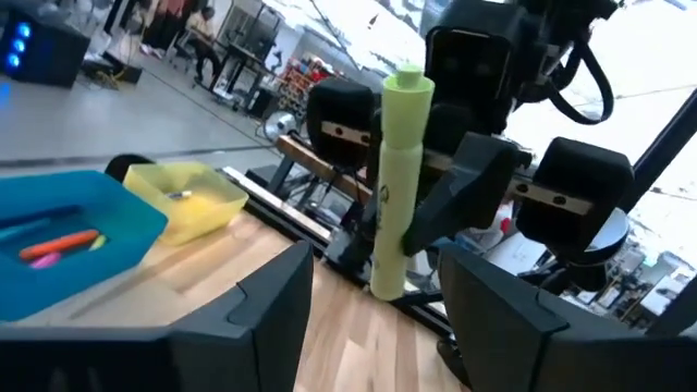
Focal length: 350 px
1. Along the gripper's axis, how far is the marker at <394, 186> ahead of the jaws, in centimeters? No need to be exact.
5
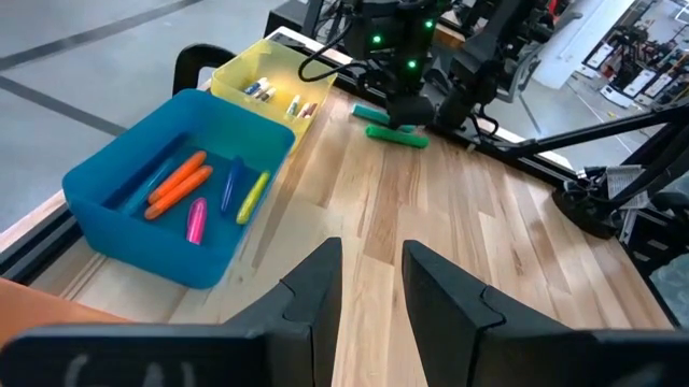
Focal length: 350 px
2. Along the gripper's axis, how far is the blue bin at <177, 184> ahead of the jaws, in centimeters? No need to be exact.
23
